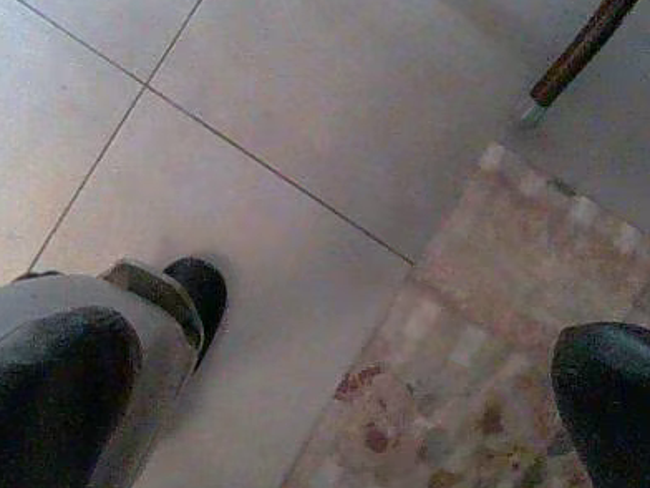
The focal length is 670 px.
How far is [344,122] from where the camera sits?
60.3cm

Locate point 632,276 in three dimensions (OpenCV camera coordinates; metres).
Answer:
(0.283, 0.031, 0.634)

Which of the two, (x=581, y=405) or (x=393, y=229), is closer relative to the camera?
(x=581, y=405)

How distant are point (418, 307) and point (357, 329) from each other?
6.0 centimetres

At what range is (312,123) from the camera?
601 millimetres

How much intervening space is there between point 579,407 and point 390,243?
20.49 inches

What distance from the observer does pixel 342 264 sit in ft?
2.01

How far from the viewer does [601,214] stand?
0.63m

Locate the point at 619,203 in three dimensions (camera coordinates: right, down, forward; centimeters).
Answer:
(26.7, -3.6, 62.9)

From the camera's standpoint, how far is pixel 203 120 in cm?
59.2

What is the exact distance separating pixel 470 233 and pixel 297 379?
0.21 metres

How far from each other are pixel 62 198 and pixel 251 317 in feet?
0.66

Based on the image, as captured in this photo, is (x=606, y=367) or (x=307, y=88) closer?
(x=606, y=367)

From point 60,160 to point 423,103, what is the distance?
0.33m

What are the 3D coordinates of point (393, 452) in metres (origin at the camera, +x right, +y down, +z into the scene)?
(0.064, 0.198, 0.627)

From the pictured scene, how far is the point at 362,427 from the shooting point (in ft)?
2.04

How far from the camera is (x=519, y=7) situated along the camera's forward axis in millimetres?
607

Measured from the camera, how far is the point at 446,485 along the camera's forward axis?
63.3cm

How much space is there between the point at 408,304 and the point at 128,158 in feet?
0.94

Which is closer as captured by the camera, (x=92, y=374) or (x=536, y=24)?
(x=92, y=374)

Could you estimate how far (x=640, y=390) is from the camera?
0.08m
